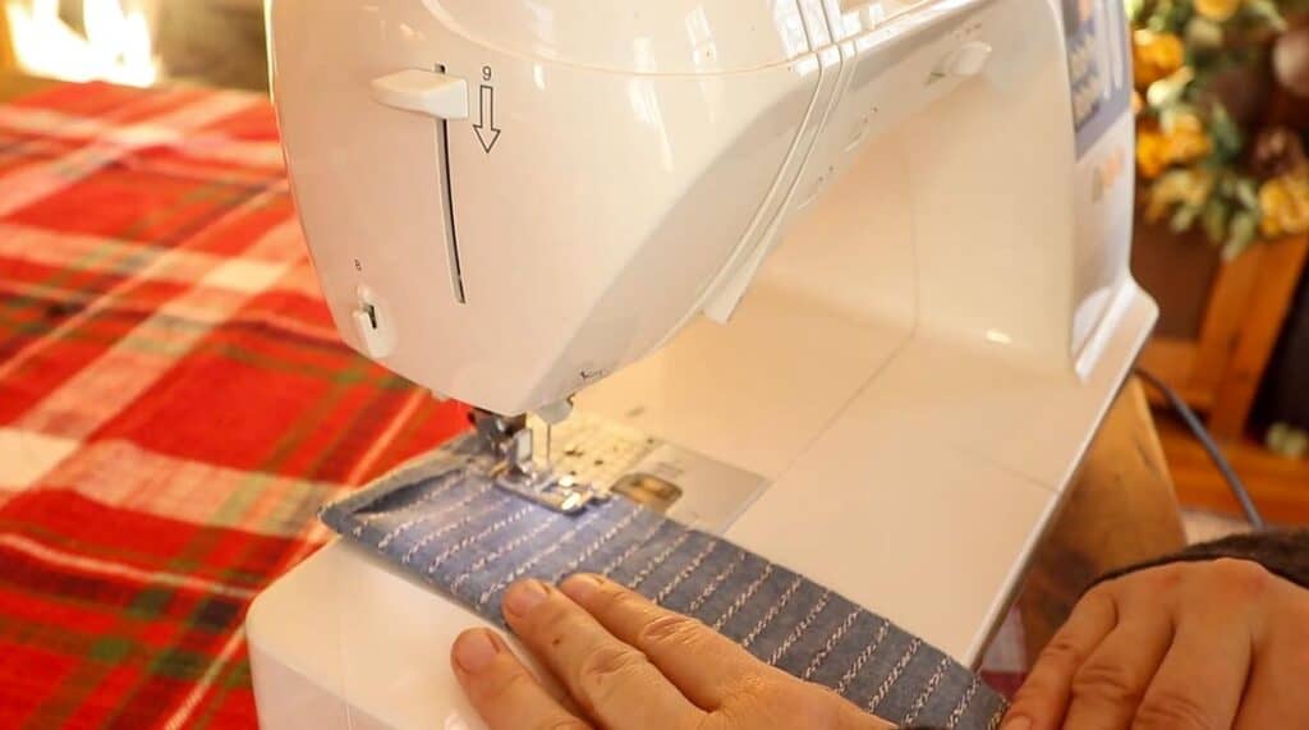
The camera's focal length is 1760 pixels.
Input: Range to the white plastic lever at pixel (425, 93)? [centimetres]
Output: Seen from the camera, the white plastic lever at pixel (425, 93) lies at a depth of 45.8 centimetres.
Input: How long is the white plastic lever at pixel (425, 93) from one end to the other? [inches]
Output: The longest side of the white plastic lever at pixel (425, 93) is approximately 1.0 inches.
